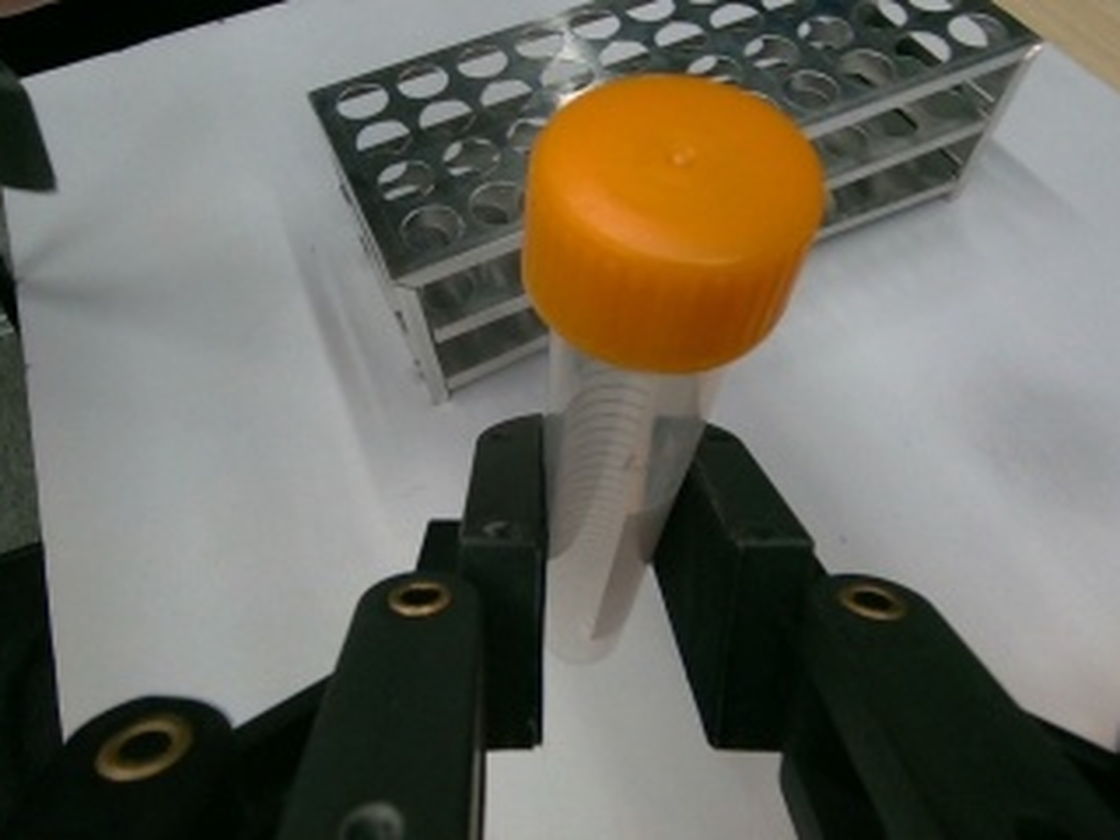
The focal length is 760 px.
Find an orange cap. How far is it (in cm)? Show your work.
Position in the image: (677, 176)
Edges: (662, 372), (682, 79)
Size in pixels = √((682 − 662)² + (372 − 79)²) = 294 px
Actual size ≈ 2.0 cm
Depth = focal length × actual size ÷ size in pixels = 760 × 2.0 ÷ 294 = 5.2 cm
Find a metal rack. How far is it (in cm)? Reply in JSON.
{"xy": [894, 75], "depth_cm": 26.2}
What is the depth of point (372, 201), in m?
0.249
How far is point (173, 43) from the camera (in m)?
0.428
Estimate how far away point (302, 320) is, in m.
0.320
